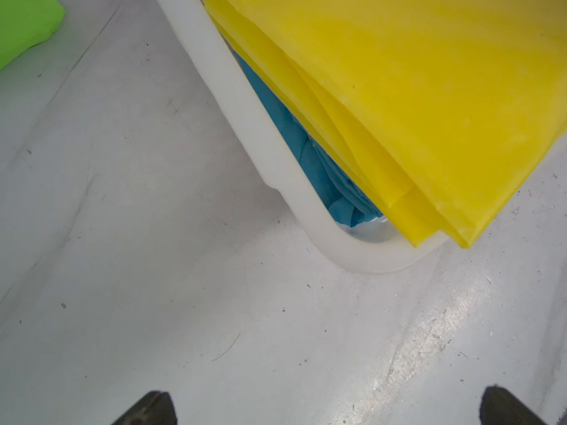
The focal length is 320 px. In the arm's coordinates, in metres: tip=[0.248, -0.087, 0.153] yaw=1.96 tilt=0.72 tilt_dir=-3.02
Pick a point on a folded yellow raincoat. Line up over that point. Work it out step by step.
Folded yellow raincoat: pixel (415, 68)
Spot straight below the gripper: (269, 338)
Offset right in the picture ~ 0.055 m
Offset up in the picture ~ 0.127 m
Picture right, in the arm's axes = (cos(yaw), sin(yaw)) = (cos(1.96), sin(1.96)) = (-0.379, 0.925)
Picture up, in the arm's axes = (-sin(yaw), cos(yaw)) = (-0.925, -0.379)
Move = offset right * picture right + offset up * picture up = 0.055 * (-0.379, 0.925) + 0.127 * (-0.925, -0.379) = (-0.138, 0.003) m
Goal = tip + move = (0.248, -0.087) + (-0.138, 0.003) = (0.110, -0.084) m
Length of the move = sqrt((-0.138)**2 + 0.003**2) = 0.138 m
Already lined up (within 0.02 m)? 0.138 >= 0.02, so no
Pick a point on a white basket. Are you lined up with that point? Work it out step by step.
White basket: pixel (220, 78)
Spot straight below the gripper: (269, 338)
Offset right in the picture ~ -0.035 m
Offset up in the picture ~ 0.118 m
Picture right, in the arm's axes = (cos(yaw), sin(yaw)) = (cos(1.96), sin(1.96)) = (-0.379, 0.925)
Picture up, in the arm's axes = (-sin(yaw), cos(yaw)) = (-0.925, -0.379)
Move = offset right * picture right + offset up * picture up = -0.035 * (-0.379, 0.925) + 0.118 * (-0.925, -0.379) = (-0.096, -0.077) m
Goal = tip + move = (0.248, -0.087) + (-0.096, -0.077) = (0.152, -0.164) m
Length of the move = sqrt((-0.096)**2 + (-0.077)**2) = 0.123 m
Lined up (within 0.02 m)? 0.123 >= 0.02, so no
